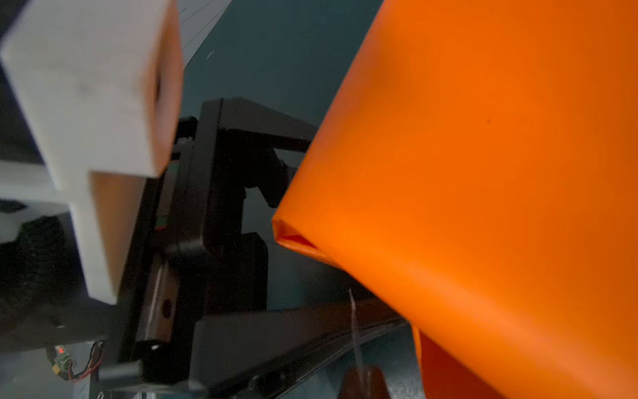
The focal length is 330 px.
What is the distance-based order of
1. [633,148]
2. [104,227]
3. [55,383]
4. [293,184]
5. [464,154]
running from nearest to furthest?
[633,148] → [464,154] → [104,227] → [293,184] → [55,383]

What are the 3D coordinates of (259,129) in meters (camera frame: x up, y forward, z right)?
(0.030, 0.153, -0.025)

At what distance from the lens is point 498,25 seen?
0.263 feet

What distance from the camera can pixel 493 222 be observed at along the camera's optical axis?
0.066m

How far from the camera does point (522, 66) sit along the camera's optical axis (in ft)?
0.239

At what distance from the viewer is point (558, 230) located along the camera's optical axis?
2.31 inches

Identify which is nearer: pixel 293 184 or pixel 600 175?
pixel 600 175

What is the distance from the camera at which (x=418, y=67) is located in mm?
93

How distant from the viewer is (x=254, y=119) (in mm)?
155

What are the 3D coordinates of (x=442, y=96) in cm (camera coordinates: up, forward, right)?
(2.6, 8.4, 3.3)

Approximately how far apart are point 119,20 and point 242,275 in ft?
0.361

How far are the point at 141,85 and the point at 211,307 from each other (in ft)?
0.295

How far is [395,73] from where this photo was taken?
97 mm

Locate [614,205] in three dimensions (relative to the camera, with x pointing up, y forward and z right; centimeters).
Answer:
(-0.1, 5.5, 5.5)

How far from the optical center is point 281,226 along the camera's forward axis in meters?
0.134

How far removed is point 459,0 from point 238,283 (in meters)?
0.134

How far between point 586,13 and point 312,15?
29.1 centimetres

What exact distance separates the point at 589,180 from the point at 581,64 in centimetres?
2.5

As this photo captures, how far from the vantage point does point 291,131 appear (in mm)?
157

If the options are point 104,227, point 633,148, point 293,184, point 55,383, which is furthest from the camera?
point 55,383

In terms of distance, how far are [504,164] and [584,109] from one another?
0.018 m

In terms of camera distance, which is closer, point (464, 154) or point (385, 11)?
point (464, 154)

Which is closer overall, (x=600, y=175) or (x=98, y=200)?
(x=600, y=175)
